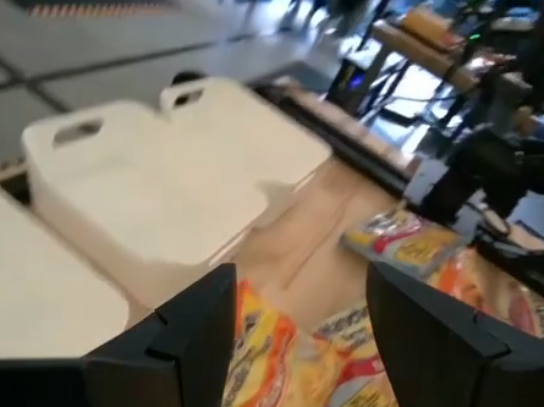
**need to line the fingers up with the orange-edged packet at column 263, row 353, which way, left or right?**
Left

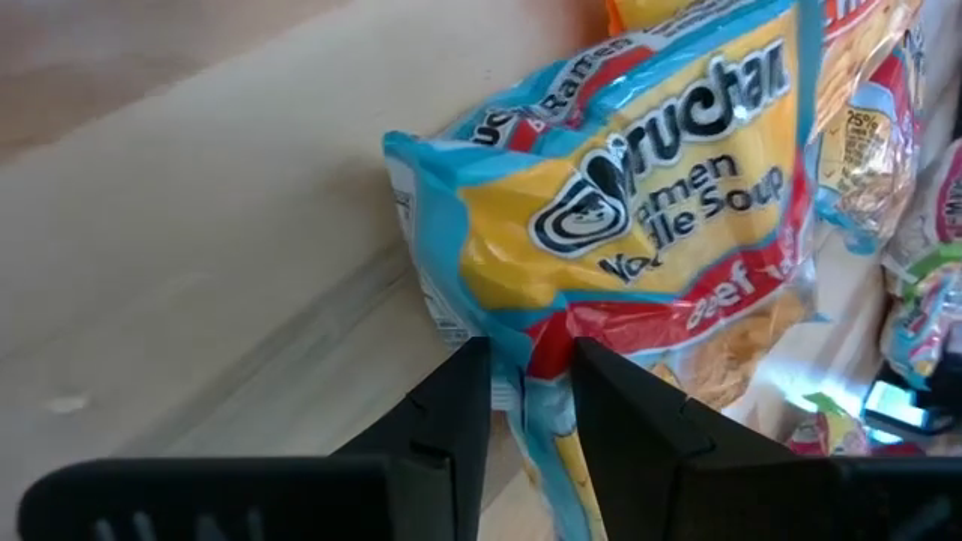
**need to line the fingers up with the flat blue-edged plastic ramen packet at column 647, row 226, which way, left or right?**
Right

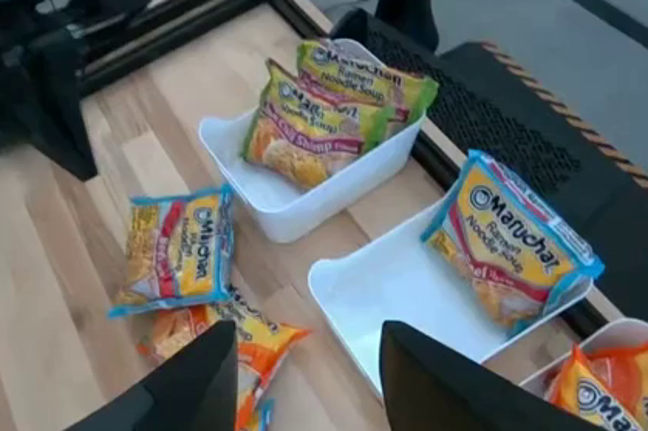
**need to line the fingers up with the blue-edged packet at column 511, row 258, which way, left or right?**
Right

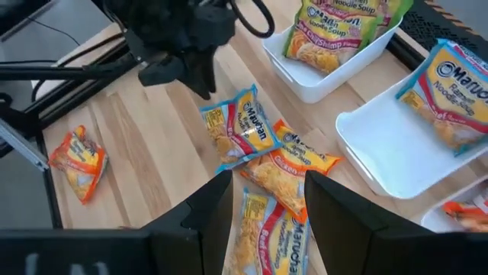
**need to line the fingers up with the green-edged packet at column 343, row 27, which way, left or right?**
Right

